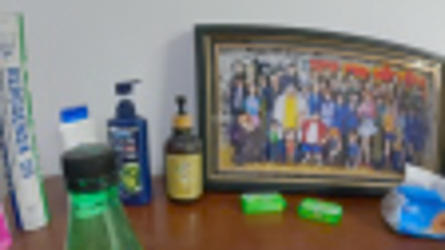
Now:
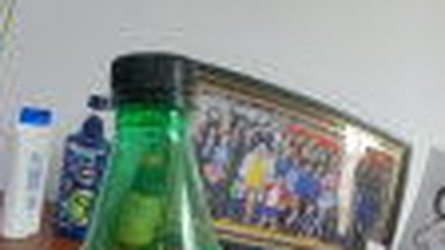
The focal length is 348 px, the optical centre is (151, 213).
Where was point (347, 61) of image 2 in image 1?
out of view
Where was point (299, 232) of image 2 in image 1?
[347, 162]
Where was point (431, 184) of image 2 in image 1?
out of view
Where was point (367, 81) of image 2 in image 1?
out of view
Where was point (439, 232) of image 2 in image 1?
out of view
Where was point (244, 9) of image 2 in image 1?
out of view
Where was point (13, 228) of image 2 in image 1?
hidden
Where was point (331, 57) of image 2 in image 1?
out of view
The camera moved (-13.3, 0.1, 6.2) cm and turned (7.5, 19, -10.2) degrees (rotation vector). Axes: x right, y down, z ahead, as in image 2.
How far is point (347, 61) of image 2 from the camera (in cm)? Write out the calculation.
Same point in image 1: out of view, so can't triangulate
Depth ≈ 67.6 cm
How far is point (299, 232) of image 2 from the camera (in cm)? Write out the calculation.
Same point in image 1: (347, 162)
Lens distortion: too large to triangulate
Depth ≈ 70.5 cm
